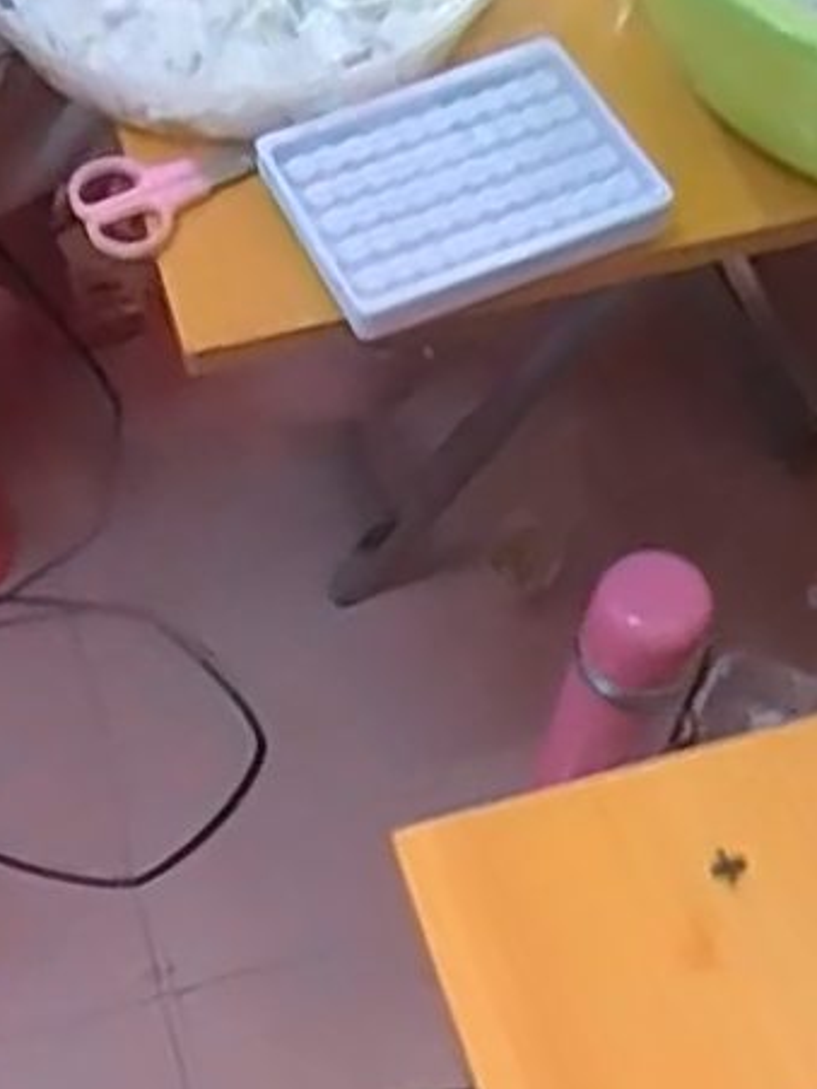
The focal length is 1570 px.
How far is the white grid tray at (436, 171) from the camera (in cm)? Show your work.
Edge pixels: (301, 248), (626, 129)
Real size ≈ 12.9 cm
Size in pixels = sqrt((626 - 301)^2 + (248 - 129)^2) = 346 px
Distance = focal length * real size / size in pixels = 1570 * 12.9 / 346 = 58.5 cm
